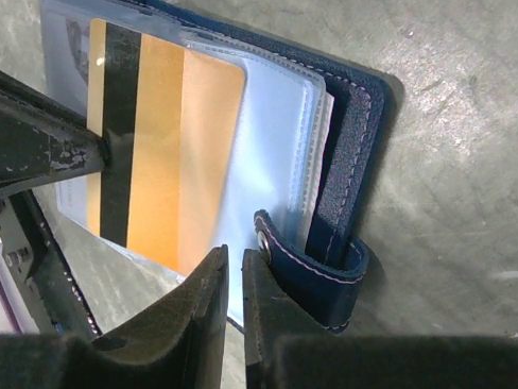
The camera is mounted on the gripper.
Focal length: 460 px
Question: Could you work out how far sideways the hand has to go to line up with the orange-gold card at 156,151? Roughly is fine.
Answer: left 1 in

